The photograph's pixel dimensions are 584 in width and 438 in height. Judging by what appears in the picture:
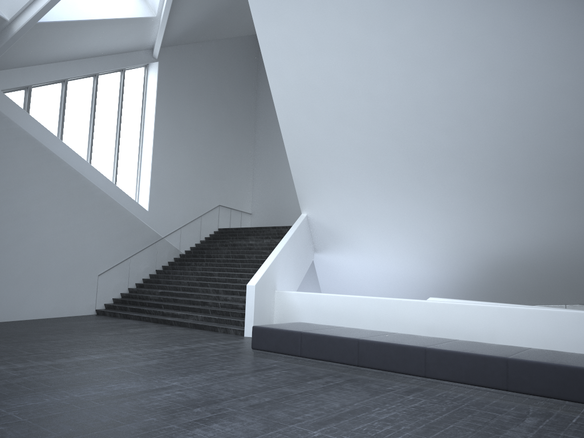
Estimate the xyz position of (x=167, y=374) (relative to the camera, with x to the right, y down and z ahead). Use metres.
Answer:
(-1.86, 2.33, 7.59)

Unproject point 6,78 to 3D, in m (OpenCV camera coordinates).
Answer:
(-7.66, -3.77, 13.57)

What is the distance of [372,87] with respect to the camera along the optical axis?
12.0 metres

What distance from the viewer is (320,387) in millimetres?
7113

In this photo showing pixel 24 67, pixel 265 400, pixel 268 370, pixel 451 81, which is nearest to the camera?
pixel 265 400

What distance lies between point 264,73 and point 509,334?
21.0 metres

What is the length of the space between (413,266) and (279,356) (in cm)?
853

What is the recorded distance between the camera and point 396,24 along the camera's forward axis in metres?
10.4

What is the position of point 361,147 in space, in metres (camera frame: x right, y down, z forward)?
(1.89, -1.95, 13.80)

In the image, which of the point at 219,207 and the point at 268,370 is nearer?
the point at 268,370

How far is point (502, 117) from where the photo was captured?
10504 millimetres

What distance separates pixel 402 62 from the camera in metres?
11.0

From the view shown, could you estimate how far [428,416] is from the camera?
19.1 feet

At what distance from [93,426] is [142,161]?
1550cm

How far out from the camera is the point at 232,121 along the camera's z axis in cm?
2519

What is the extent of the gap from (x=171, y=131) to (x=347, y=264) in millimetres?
8823

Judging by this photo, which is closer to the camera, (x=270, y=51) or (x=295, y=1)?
(x=295, y=1)

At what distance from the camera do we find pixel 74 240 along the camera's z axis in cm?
1575

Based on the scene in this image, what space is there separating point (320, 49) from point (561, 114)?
5508 millimetres

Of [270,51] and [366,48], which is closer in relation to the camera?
[366,48]

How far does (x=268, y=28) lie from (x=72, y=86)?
25.0 feet

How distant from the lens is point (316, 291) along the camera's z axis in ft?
78.4

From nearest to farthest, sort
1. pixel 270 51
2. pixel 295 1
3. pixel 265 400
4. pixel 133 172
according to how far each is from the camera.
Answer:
pixel 265 400 → pixel 295 1 → pixel 270 51 → pixel 133 172
